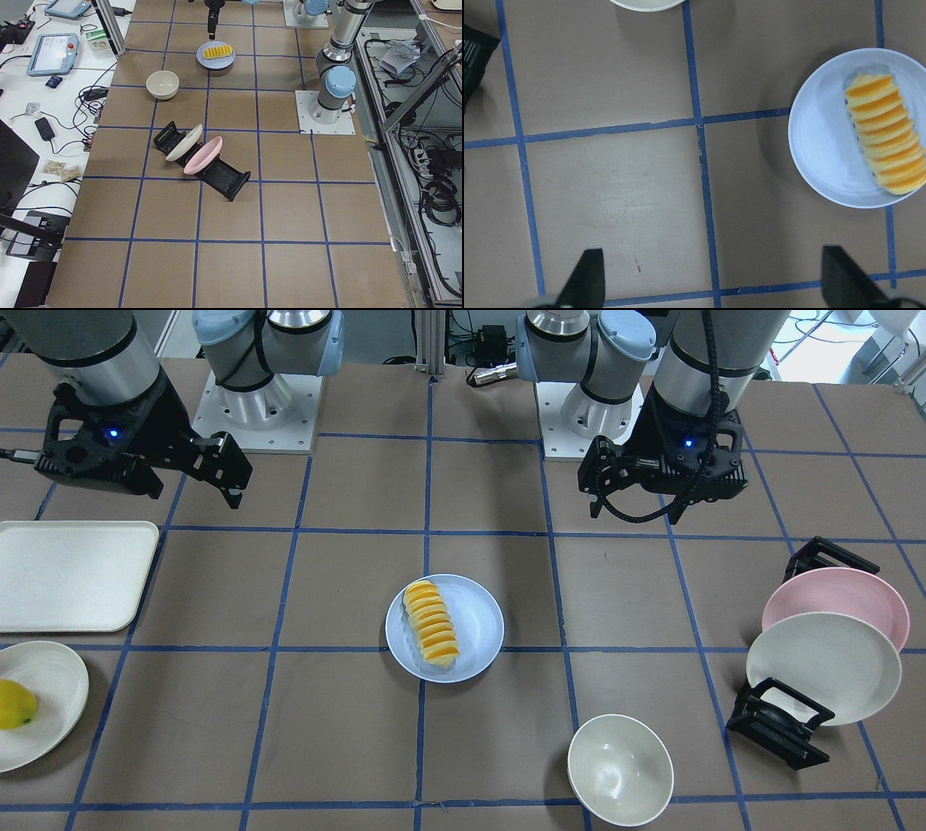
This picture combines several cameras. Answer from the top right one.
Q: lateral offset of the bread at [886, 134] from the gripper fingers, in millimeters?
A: 231 millimeters right to line up with the bread at [886, 134].
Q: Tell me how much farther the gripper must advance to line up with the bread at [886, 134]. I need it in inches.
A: About 10 inches along the axis.
